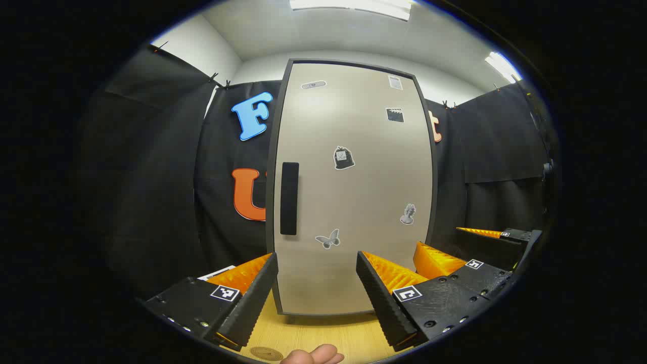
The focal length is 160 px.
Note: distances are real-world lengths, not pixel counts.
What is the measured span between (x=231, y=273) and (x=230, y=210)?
0.73 m

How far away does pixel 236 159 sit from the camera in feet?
2.40

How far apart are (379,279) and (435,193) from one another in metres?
0.34

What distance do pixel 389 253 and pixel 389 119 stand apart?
354 millimetres

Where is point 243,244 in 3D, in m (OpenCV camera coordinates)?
(-0.397, 0.347, 0.689)

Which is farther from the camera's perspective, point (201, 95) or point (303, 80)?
point (201, 95)

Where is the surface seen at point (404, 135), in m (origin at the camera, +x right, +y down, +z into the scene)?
(0.191, -0.128, 0.333)

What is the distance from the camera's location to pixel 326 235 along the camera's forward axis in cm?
30.9

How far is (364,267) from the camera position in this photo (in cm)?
12.2

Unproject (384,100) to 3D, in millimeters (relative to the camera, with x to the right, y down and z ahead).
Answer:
(154, -237, 335)

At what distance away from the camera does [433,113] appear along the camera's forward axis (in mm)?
859

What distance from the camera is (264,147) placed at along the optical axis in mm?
750

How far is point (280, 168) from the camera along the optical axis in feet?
1.00

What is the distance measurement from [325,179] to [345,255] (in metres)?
0.19

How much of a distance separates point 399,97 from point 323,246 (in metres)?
0.46

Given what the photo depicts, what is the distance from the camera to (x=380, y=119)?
1.085 ft

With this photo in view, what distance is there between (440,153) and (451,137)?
233 millimetres

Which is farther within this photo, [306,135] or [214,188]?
[214,188]

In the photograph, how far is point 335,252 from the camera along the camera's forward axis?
30.9cm

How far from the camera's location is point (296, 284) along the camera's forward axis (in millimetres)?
300
